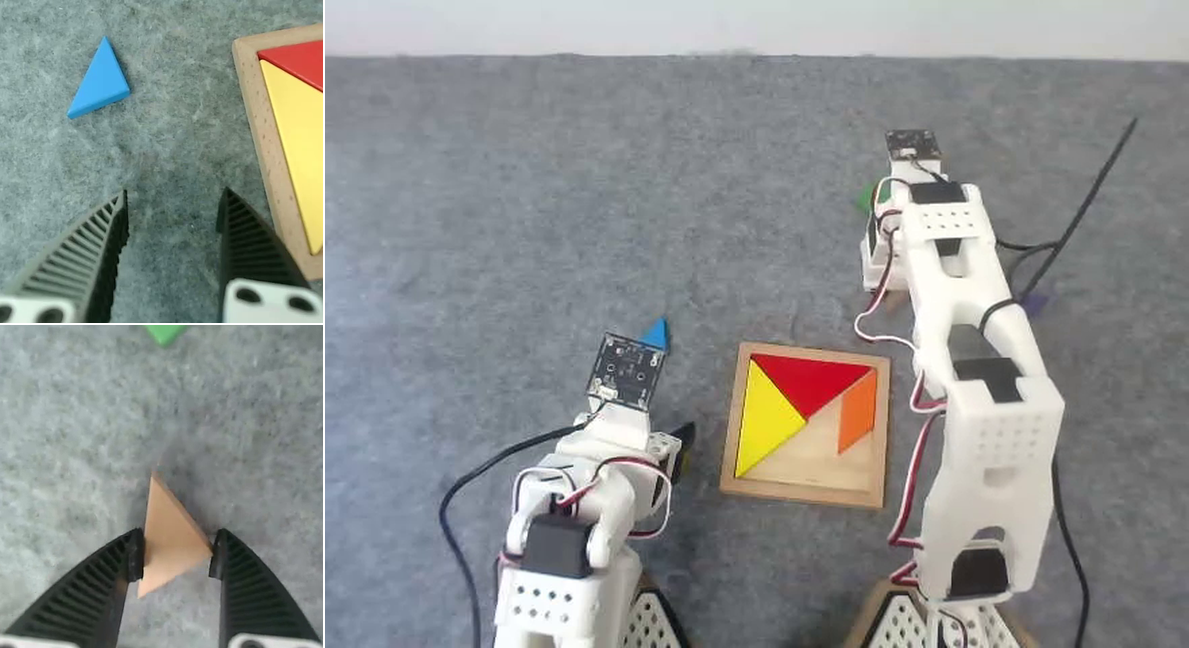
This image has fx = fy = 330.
camera distance: the tan triangle at (x=169, y=539) less than the point at (x=169, y=627)?
Answer:
Yep
Who's closer to the camera, the point at (x=265, y=446) or the point at (x=51, y=625)?
Answer:
point at (x=51, y=625)
Give the depth of the point at (x=223, y=520) relative to the camera. Use metres. Number only.
Answer:
0.12
In this picture, how far from the camera is the point at (x=10, y=535)? Use metres. Number only.
Answer:
0.13
